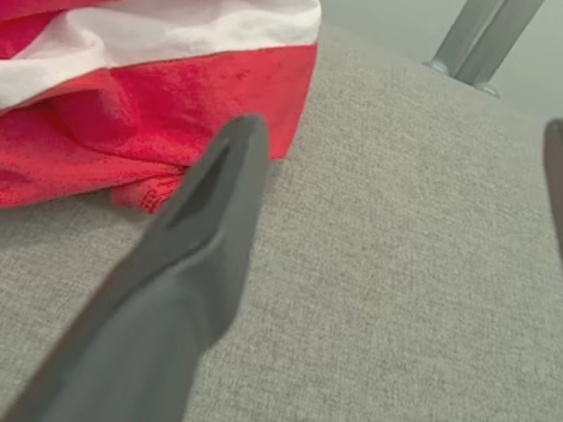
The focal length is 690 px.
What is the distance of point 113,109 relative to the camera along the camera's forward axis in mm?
240

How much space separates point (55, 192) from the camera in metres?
0.239

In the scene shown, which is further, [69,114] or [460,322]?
[460,322]

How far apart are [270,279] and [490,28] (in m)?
0.570

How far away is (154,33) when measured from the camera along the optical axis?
0.815 ft

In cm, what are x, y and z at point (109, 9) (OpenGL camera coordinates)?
(-6.0, 7.1, -24.2)

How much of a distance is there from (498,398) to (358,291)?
68 mm

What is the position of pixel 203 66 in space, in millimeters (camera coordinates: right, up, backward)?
(-28, 53, -255)

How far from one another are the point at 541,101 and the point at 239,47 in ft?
2.020

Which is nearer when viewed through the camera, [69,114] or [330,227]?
[69,114]

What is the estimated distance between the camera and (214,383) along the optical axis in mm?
238

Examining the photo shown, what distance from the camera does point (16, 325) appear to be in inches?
9.02

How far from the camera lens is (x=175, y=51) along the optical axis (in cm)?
25.2

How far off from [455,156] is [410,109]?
0.044m

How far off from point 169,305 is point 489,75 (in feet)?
2.483

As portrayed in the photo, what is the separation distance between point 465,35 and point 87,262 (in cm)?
60.3

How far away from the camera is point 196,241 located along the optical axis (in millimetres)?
84

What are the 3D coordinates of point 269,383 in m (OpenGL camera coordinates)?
(-0.003, -0.057, -0.244)

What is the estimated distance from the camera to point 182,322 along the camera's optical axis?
81 mm

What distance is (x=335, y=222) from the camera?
0.998 ft
